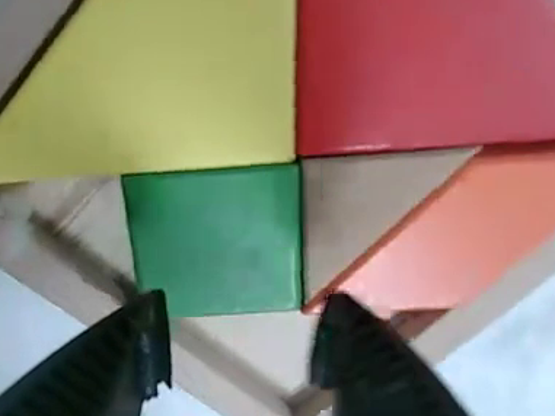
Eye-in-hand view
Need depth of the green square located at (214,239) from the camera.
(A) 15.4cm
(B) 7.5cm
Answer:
(A) 15.4cm
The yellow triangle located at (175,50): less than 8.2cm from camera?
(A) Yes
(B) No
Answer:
(B) No
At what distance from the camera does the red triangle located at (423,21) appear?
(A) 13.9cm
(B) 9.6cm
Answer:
(A) 13.9cm
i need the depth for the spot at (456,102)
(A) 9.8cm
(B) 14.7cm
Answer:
(B) 14.7cm
